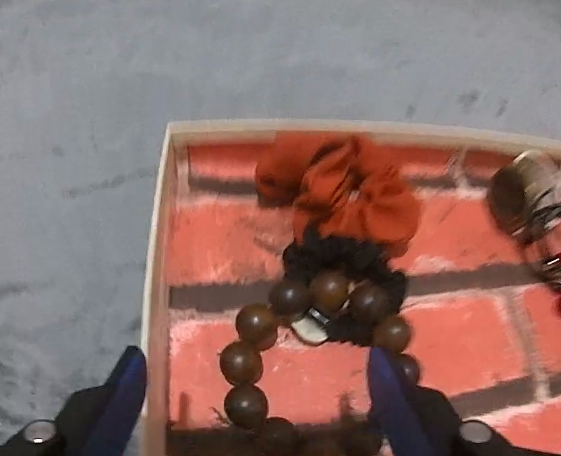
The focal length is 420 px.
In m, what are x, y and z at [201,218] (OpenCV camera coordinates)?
(-0.047, -0.006, 0.246)

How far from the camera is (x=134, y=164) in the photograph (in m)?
0.27

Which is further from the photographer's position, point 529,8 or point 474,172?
point 529,8

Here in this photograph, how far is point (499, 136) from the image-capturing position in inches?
11.16

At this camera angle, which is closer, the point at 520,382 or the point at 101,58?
the point at 520,382

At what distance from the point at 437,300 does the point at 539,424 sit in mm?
97

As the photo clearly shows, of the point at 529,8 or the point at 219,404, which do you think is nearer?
the point at 219,404

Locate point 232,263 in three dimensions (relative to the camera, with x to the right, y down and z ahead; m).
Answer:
(-0.026, 0.020, 0.228)

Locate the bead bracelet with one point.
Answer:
(309, 371)

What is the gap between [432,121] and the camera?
0.33m

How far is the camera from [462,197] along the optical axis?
280 mm

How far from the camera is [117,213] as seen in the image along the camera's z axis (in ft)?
0.80

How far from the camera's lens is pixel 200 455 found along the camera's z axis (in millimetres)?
162

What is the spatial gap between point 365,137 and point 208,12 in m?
0.30

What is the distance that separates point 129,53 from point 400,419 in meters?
0.40

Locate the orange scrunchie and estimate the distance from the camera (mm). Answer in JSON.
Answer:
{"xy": [341, 188], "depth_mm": 227}

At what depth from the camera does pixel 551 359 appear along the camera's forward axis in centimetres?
20.4

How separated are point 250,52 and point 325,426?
0.34 meters

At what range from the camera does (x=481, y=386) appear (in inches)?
7.59

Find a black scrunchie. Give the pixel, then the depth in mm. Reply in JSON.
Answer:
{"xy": [341, 262], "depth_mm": 207}

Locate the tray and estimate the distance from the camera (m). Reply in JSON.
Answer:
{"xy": [154, 309], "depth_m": 0.174}
